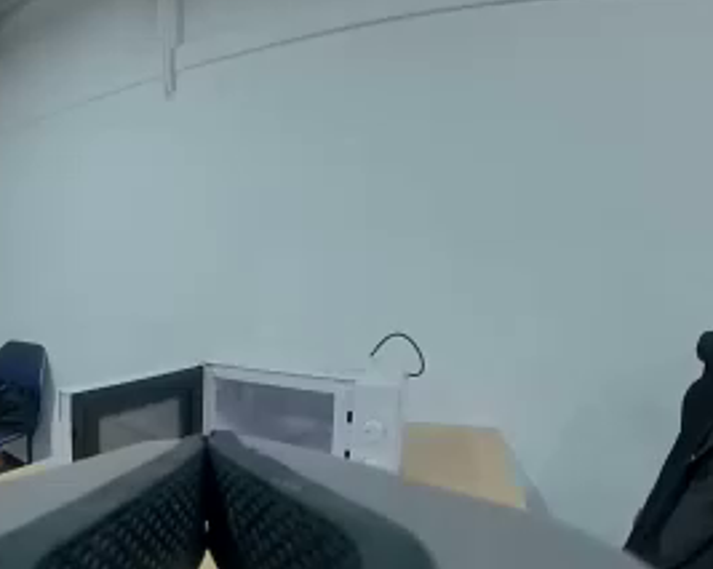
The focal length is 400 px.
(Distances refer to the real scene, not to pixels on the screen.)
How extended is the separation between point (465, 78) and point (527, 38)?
257mm

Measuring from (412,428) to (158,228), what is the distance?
1153 millimetres

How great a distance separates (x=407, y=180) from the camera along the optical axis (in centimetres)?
129.4

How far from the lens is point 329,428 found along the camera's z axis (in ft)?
2.542

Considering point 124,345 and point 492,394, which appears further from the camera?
point 124,345

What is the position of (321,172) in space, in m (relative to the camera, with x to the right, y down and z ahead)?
(-0.106, -0.375, 1.334)

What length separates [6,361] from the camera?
4.719 feet

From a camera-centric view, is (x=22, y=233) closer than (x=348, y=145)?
No

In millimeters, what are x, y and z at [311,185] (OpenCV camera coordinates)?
(-143, -332, 1341)

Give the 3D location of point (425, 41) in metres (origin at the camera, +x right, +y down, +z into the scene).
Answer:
(0.278, -0.804, 1.274)

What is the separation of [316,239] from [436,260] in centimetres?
38.5

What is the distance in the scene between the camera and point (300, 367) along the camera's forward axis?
1.348 m

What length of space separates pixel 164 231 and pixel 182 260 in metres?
0.151

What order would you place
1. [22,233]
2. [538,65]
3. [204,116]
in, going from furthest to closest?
[22,233] > [204,116] > [538,65]

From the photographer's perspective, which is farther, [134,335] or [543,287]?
[134,335]

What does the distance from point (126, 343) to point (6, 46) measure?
218.3cm

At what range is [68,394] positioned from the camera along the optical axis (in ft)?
1.589

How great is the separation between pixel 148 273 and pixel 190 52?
96.7cm

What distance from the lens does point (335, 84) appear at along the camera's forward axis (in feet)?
4.352

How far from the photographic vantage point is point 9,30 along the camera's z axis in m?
1.631

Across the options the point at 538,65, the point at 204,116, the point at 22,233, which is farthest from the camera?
the point at 22,233

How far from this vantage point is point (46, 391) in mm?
1535

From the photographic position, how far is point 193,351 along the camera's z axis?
1409 mm
